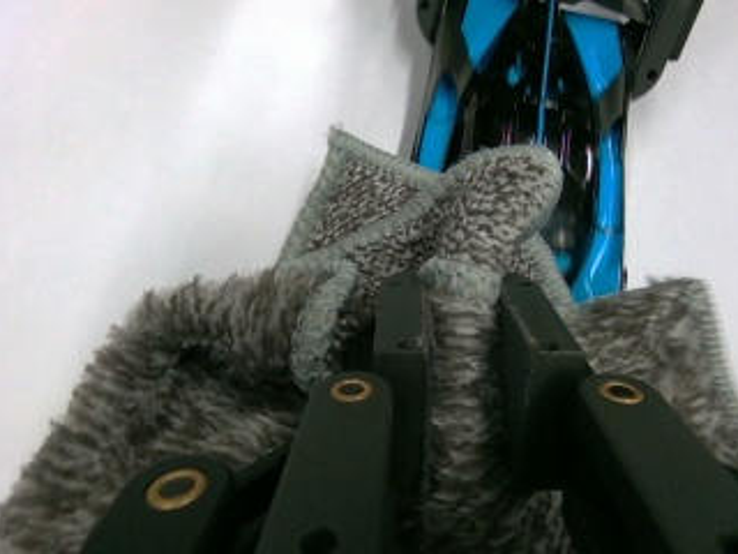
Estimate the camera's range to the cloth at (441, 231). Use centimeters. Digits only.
9.6
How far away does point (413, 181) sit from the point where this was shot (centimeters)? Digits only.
11.8
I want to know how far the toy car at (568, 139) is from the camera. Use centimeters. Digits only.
13.8
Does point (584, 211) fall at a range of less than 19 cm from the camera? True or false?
true
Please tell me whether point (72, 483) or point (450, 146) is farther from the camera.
point (450, 146)
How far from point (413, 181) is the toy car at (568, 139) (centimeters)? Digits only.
5.3
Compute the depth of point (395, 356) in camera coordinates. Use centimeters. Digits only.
7.3
